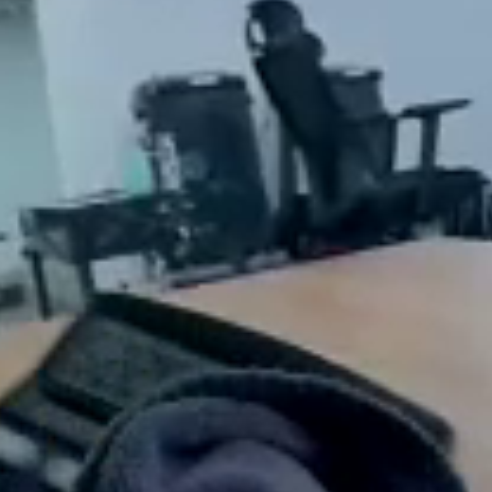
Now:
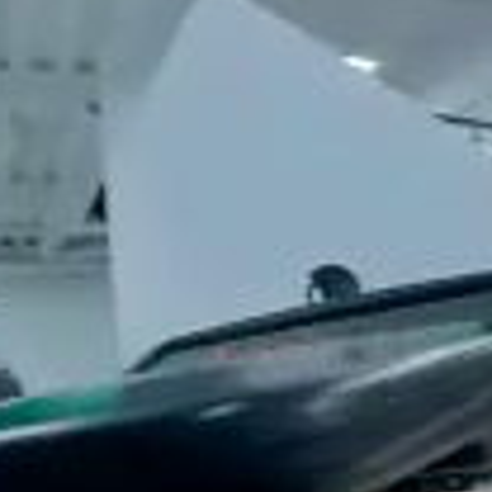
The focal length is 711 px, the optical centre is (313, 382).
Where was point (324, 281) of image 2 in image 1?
[263, 15]
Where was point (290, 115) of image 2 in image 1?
out of view
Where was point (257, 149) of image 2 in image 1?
out of view
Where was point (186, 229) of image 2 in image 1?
out of view
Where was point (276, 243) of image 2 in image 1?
out of view
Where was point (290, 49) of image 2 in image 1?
out of view
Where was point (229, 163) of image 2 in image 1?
out of view
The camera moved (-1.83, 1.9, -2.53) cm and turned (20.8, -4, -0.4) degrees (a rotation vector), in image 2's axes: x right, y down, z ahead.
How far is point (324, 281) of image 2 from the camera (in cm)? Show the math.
In image 1: (263, 15)
Lens distortion: too large to triangulate
Estimated depth ≈ 239.2 cm
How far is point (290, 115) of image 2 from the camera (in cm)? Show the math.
In image 1: out of view, so can't triangulate
Estimated depth ≈ 407.3 cm
